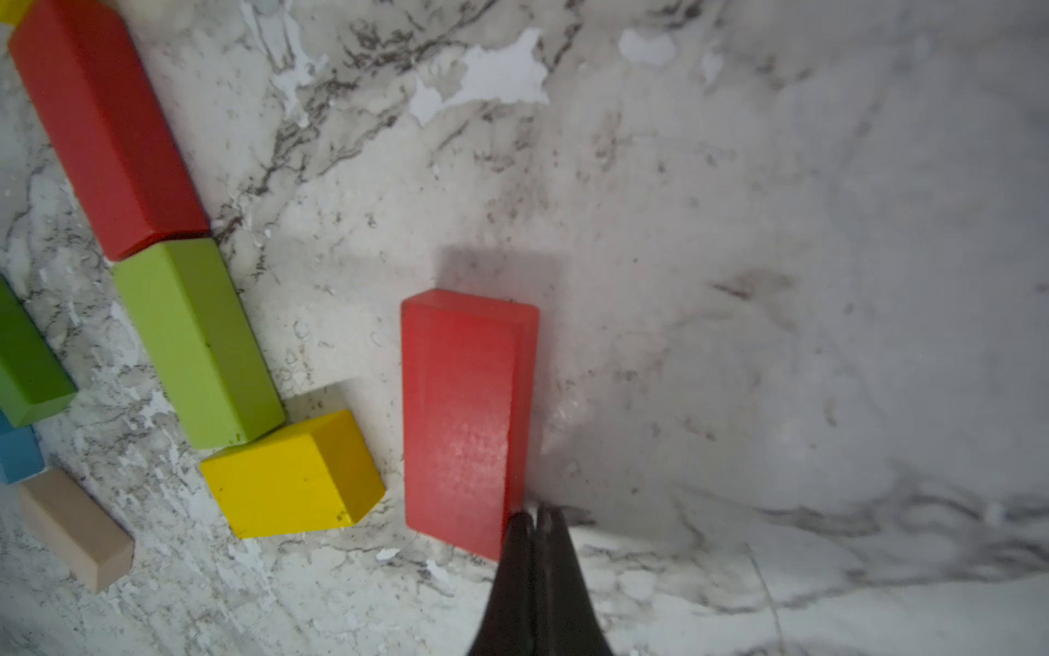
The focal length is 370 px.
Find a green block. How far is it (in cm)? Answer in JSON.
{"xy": [172, 281], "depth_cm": 10.5}
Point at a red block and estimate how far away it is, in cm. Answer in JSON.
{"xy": [467, 338], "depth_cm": 7.7}
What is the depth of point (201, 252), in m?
0.111
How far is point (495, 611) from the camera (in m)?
0.065
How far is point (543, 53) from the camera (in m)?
0.075
